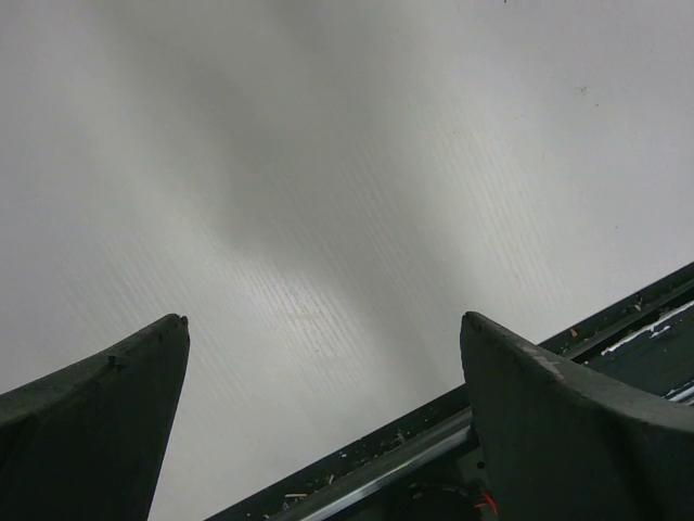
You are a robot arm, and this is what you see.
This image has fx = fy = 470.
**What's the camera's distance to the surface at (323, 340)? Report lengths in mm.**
312 millimeters or so.

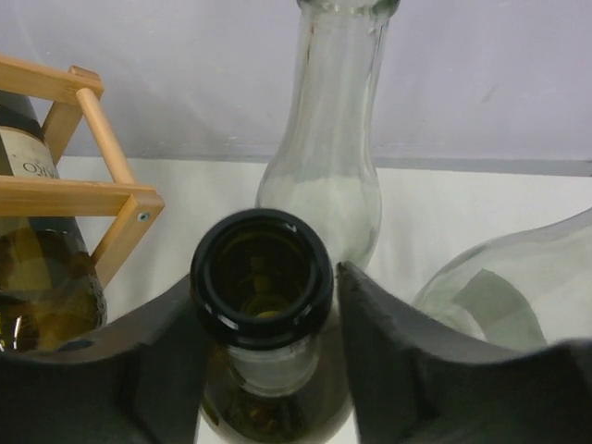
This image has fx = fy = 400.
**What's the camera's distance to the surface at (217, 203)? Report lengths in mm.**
418 millimeters or so.

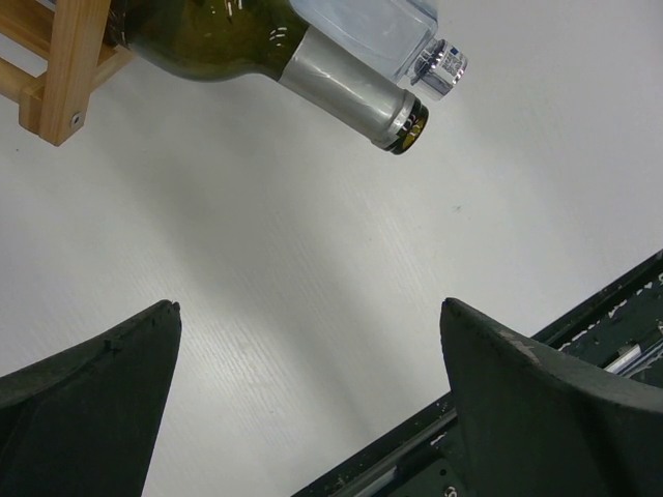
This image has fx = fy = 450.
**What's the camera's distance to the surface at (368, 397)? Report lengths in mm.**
389 millimeters or so.

